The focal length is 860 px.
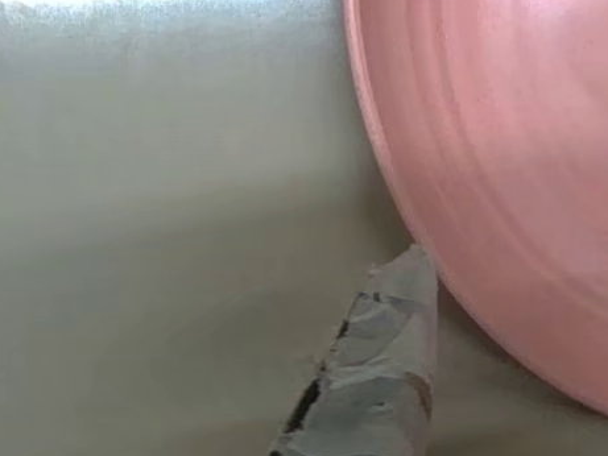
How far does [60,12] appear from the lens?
0.196 meters

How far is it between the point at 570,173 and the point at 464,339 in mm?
48

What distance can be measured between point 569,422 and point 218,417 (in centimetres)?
8.8

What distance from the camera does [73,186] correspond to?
201 mm

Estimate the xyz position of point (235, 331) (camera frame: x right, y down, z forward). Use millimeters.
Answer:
(-15, 24, 206)

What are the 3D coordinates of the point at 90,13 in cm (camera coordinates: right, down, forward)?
(-4.2, -4.3, 19.6)

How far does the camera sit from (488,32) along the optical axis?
194 millimetres

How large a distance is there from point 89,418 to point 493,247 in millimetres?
101

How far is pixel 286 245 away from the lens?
0.203 meters

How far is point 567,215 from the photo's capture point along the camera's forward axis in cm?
19.9

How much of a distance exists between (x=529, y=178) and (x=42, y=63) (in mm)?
106

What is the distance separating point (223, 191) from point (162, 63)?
0.095 ft

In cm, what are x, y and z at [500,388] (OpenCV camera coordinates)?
(4.9, 4.0, 20.9)

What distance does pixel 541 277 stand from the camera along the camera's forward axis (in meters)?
0.198

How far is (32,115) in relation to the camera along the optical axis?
198 millimetres

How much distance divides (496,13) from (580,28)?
2.0cm

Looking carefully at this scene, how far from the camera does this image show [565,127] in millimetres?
198

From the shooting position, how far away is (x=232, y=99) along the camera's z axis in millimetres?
198
